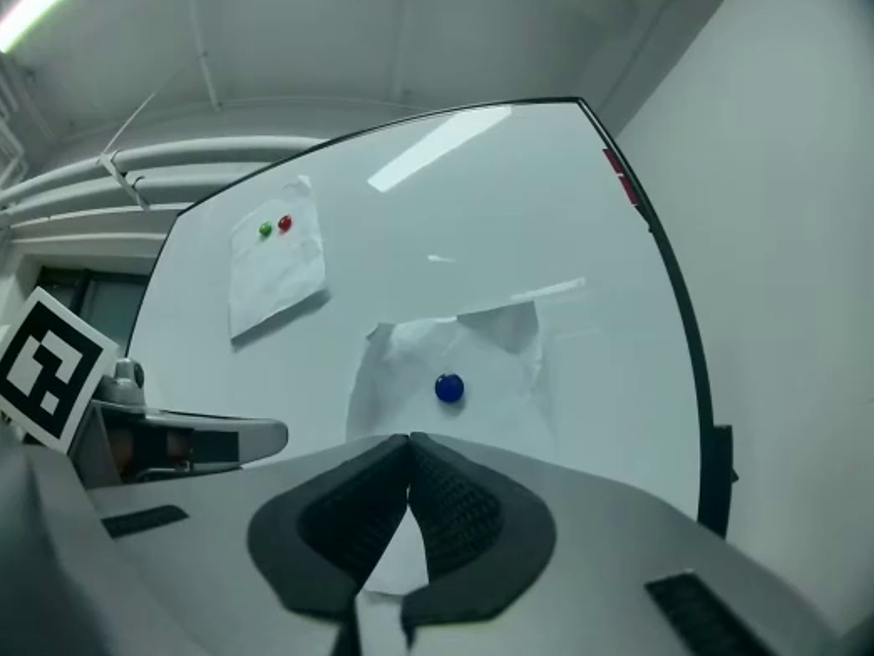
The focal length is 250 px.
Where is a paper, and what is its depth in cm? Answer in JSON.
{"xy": [491, 347], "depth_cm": 25.3}
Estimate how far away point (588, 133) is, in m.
0.322
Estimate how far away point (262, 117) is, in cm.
139.0
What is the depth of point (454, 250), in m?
0.308
